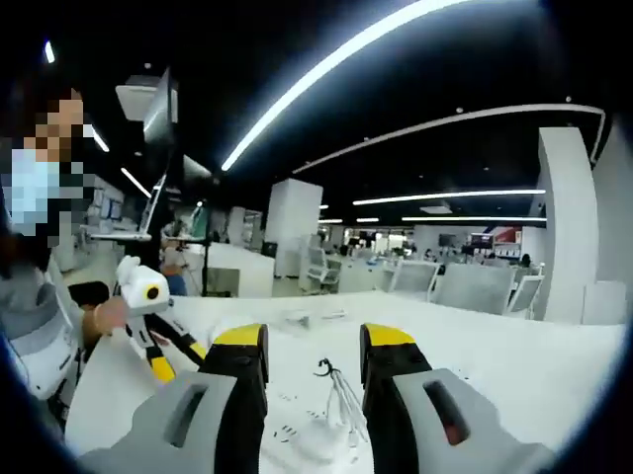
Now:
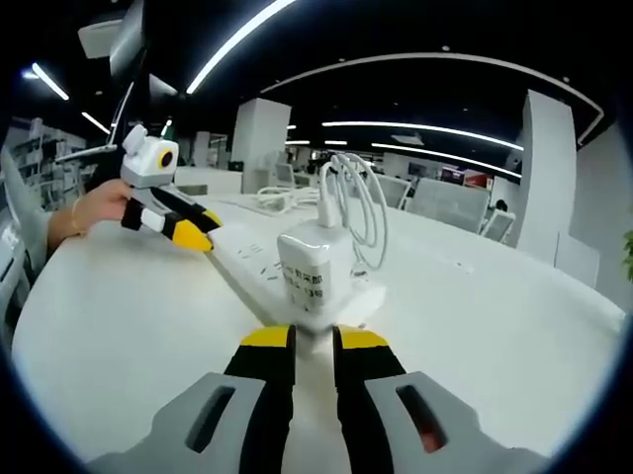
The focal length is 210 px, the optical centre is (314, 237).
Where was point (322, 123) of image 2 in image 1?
[353, 202]
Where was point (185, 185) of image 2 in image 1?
[217, 267]
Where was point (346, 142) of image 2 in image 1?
[378, 219]
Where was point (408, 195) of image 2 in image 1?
[439, 273]
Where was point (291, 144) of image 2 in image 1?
[324, 223]
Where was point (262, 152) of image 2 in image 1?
[295, 234]
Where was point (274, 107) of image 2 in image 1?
[306, 187]
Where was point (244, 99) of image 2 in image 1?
[277, 179]
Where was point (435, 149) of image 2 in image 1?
[463, 214]
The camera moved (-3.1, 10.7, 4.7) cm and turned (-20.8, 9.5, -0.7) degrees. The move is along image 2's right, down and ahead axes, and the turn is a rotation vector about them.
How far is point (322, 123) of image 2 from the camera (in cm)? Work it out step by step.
Same point in image 1: (353, 202)
Lens distortion: too large to triangulate
Depth: about 482.7 cm
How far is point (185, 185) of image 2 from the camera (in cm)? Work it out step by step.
Same point in image 1: (217, 267)
Lens distortion: too large to triangulate
Depth: about 172.3 cm
